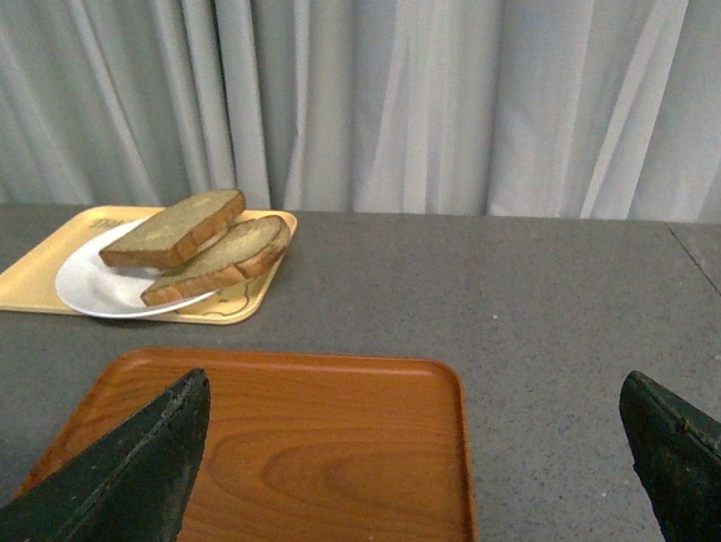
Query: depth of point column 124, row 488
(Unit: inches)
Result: 2.8 inches
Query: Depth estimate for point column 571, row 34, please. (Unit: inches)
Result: 20.0 inches
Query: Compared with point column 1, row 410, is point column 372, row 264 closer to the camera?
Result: No
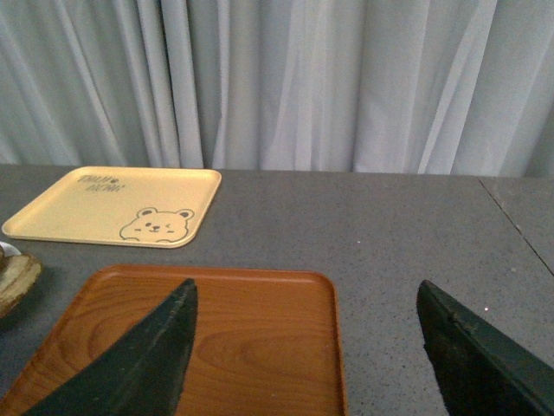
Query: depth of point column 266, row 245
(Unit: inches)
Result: 19.5 inches
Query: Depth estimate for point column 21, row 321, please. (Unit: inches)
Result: 15.2 inches
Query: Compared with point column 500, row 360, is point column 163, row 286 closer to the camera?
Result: No
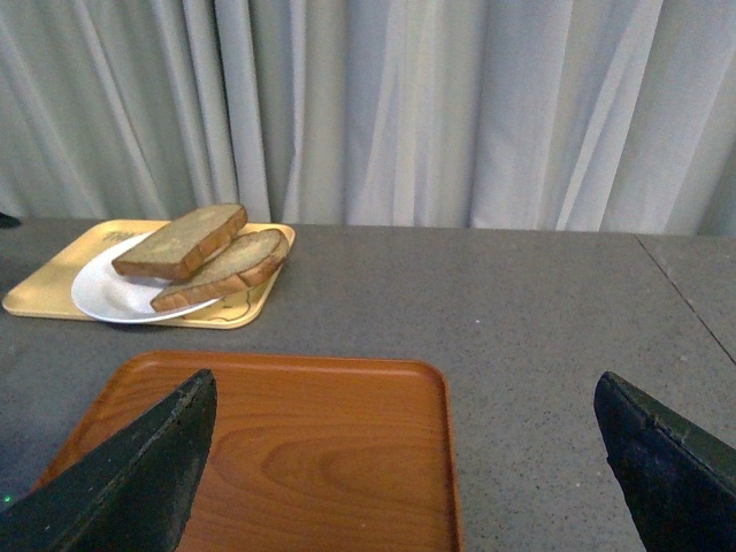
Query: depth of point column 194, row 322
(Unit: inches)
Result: 19.5 inches
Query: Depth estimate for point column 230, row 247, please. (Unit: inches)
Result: 21.9 inches
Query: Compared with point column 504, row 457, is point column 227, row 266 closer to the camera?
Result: No
